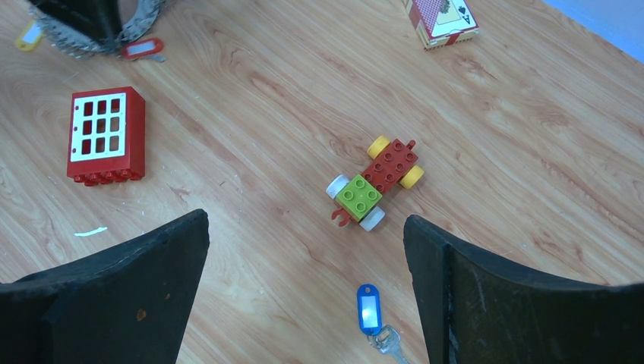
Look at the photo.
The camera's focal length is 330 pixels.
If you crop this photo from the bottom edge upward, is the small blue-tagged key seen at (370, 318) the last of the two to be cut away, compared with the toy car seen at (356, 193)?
No.
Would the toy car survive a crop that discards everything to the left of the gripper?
Yes.
